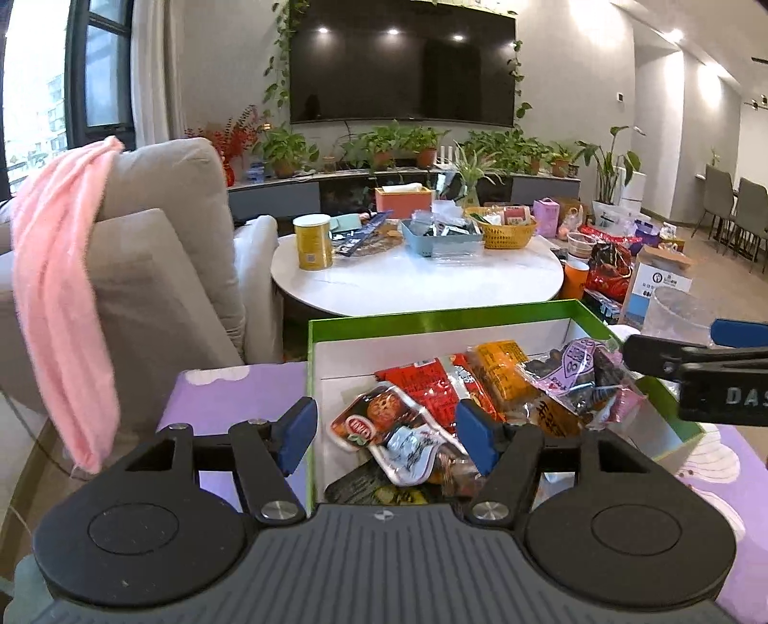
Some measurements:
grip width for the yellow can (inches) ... 3.1
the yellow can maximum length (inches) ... 5.0
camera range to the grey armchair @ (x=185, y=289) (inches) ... 14.3
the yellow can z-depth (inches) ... 30.4
